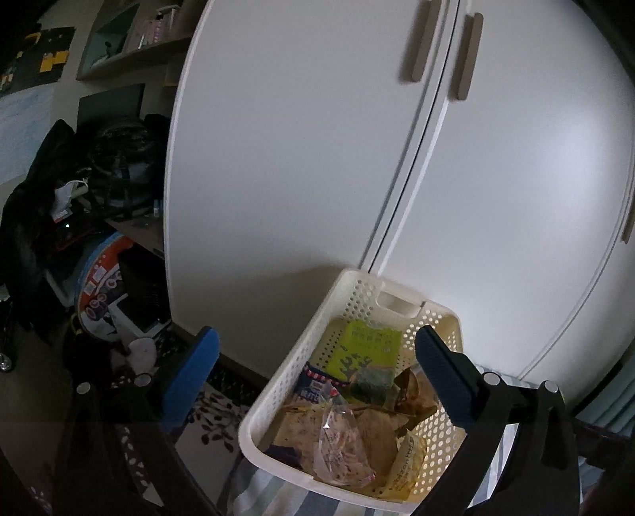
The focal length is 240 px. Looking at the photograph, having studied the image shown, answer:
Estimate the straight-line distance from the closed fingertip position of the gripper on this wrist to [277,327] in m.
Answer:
0.38

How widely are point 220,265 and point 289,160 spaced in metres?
0.26

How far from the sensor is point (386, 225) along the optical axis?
0.33 m

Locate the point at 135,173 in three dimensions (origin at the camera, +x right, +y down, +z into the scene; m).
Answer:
(-0.558, -0.269, 0.582)

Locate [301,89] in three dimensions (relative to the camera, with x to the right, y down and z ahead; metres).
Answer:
(-0.019, -0.237, 0.284)

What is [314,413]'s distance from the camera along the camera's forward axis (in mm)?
188

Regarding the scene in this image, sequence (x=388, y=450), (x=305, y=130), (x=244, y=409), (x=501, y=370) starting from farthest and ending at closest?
(x=244, y=409) → (x=501, y=370) → (x=305, y=130) → (x=388, y=450)

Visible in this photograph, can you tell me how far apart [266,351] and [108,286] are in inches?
25.21

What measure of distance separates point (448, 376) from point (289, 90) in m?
0.36

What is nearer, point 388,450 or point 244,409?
point 388,450

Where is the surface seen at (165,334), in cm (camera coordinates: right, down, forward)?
(-47.2, 23.4, 65.1)

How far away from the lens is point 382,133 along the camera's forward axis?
0.28 m

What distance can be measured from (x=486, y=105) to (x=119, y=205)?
90.8 centimetres

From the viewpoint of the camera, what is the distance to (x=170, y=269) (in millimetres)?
543

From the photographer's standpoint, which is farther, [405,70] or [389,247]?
[389,247]

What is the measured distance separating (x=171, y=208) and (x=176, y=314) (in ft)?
1.09

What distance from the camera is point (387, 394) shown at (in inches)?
9.57

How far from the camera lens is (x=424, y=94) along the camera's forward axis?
0.24 m

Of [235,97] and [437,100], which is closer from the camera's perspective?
[437,100]

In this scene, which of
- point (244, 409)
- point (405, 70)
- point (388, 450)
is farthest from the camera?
point (244, 409)

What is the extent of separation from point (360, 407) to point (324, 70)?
411mm

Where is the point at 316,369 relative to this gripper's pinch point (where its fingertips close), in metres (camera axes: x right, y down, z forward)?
(0.002, 0.084, 0.118)

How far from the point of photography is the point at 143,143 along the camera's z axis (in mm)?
591

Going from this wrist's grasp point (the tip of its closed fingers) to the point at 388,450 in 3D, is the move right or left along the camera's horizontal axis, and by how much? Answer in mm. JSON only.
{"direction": "right", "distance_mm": 70}

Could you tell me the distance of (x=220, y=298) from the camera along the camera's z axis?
1.683ft

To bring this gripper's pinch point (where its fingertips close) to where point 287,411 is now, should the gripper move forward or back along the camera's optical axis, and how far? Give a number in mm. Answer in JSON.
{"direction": "forward", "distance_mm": 76}

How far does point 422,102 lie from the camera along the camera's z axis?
0.24 m
